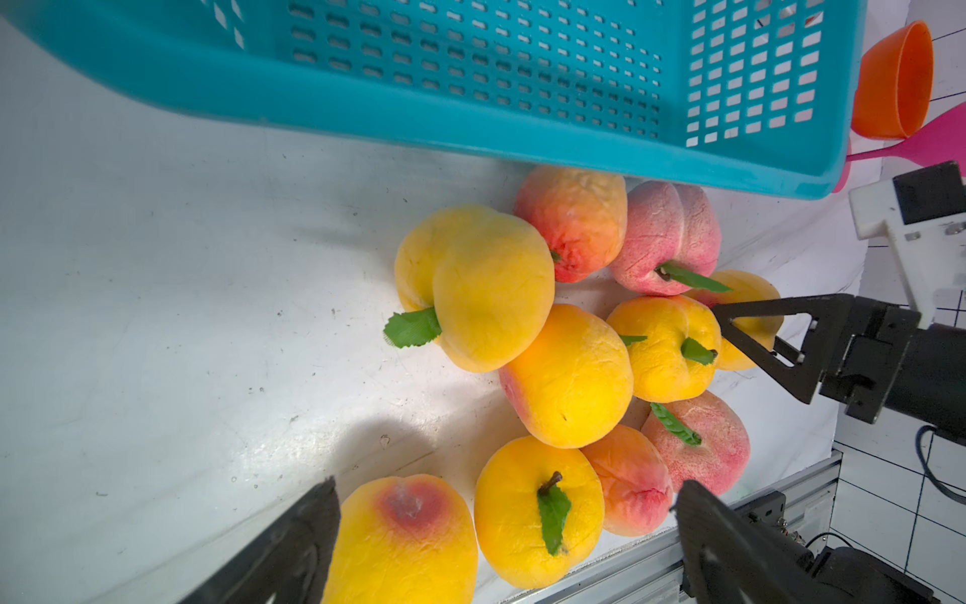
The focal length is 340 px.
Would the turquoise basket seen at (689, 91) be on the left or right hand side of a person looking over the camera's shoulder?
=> right
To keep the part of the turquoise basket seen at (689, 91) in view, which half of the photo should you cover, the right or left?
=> left
